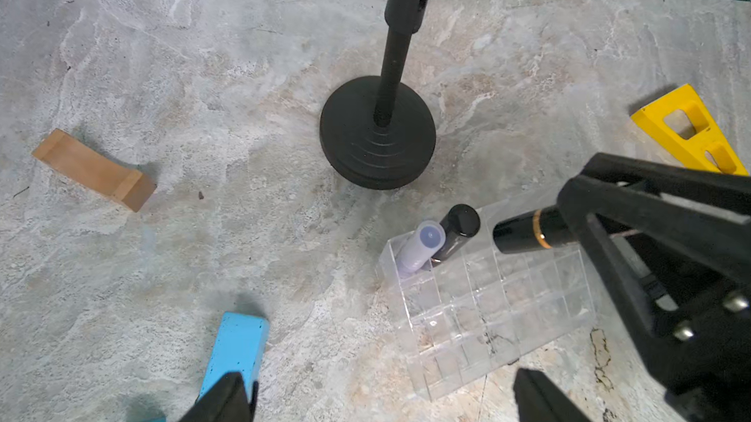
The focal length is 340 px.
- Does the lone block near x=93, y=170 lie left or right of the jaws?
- left
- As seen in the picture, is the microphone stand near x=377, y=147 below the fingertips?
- no
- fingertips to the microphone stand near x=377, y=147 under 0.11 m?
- no
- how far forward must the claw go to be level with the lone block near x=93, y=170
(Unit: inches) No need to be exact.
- 7 in
